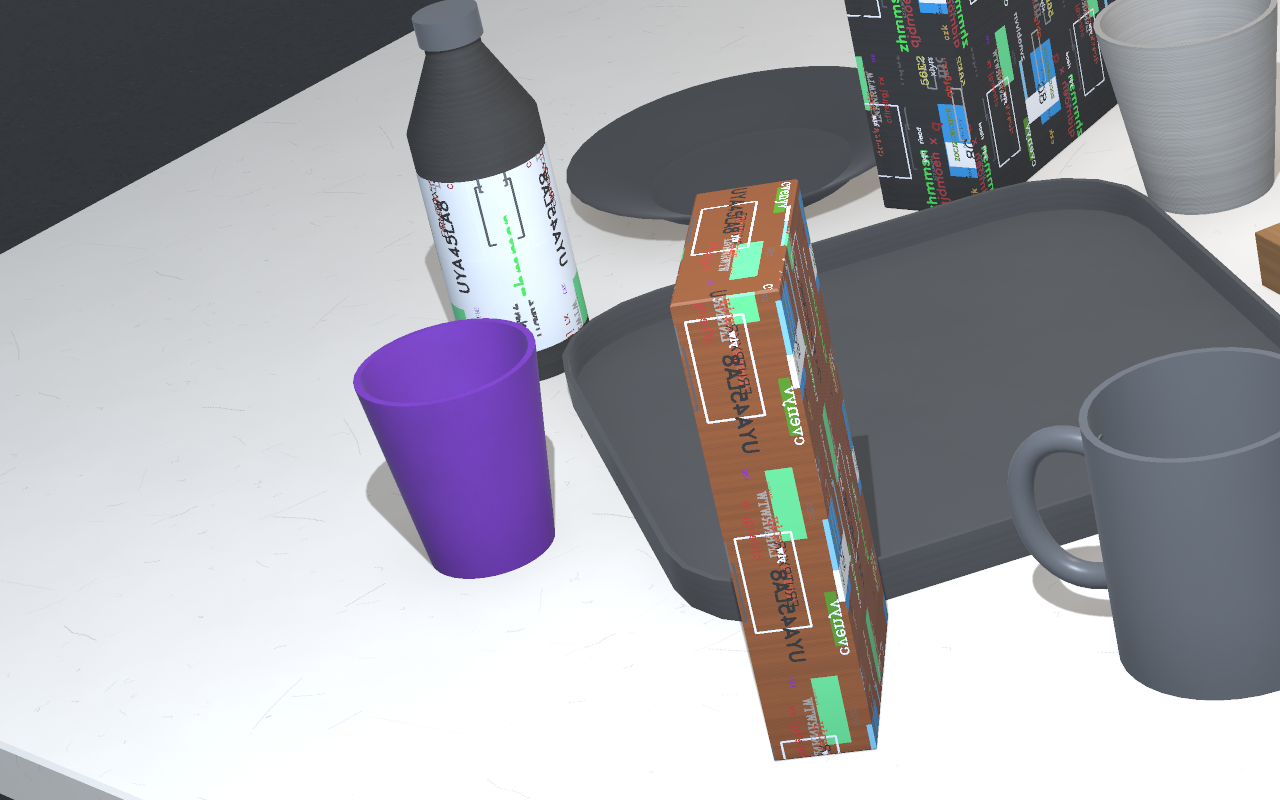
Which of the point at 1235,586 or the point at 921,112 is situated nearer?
the point at 1235,586

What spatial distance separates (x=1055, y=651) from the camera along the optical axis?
122.1cm

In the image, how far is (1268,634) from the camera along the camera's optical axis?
3.793 feet

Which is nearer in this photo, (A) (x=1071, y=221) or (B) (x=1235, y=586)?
(B) (x=1235, y=586)

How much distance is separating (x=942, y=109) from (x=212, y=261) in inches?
16.25

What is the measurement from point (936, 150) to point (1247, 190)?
0.150 metres

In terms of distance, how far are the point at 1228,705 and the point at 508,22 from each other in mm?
925

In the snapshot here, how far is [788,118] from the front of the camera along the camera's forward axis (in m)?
1.728

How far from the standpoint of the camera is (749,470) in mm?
1140

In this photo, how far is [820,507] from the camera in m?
1.144

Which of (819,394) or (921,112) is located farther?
(921,112)

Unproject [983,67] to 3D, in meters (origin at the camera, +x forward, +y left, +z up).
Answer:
(1.564, -0.163, 0.157)

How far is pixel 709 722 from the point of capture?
4.029 feet

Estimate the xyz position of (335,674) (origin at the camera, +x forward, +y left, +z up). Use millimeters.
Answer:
(1320, 122, -110)

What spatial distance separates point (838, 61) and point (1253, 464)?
716 millimetres

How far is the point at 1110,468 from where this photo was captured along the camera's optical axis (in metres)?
1.147

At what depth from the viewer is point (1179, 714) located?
116.7 centimetres

